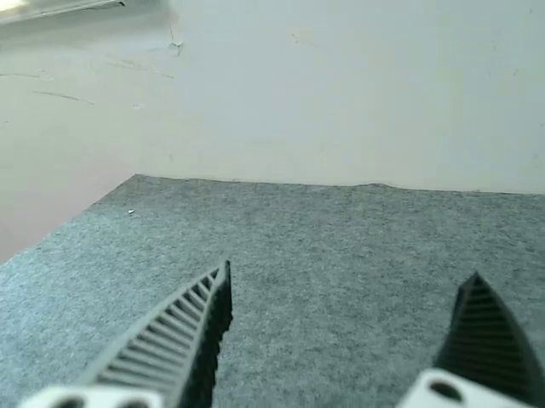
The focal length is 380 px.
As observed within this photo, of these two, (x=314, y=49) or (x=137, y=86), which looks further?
(x=137, y=86)

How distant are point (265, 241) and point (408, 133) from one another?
0.201 m

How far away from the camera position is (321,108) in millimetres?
451

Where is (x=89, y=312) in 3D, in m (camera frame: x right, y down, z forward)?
(-0.158, 0.094, 0.337)

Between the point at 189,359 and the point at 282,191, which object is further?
the point at 282,191

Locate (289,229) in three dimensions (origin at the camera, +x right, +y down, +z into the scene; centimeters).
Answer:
(2.0, 2.7, 41.3)

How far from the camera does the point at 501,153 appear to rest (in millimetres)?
405

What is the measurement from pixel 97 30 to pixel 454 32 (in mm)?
433

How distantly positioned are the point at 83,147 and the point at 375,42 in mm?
471

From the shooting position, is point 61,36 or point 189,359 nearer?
point 189,359

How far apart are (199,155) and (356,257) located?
0.289m

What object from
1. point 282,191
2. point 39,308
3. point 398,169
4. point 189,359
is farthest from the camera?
point 282,191

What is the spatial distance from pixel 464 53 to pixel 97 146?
52.0 centimetres

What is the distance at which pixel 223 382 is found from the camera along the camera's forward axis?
256 mm

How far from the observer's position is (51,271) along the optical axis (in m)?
0.401

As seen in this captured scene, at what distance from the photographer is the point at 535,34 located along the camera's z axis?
347 mm

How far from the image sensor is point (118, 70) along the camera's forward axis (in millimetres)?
526

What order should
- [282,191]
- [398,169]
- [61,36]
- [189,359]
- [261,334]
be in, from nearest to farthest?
1. [189,359]
2. [261,334]
3. [398,169]
4. [282,191]
5. [61,36]

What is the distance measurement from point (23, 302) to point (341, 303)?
0.293 metres

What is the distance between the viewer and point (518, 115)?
15.07 inches

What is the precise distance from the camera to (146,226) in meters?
0.459

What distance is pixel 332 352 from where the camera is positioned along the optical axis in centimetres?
26.5

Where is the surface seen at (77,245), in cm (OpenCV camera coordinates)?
(-22.1, 4.7, 44.2)
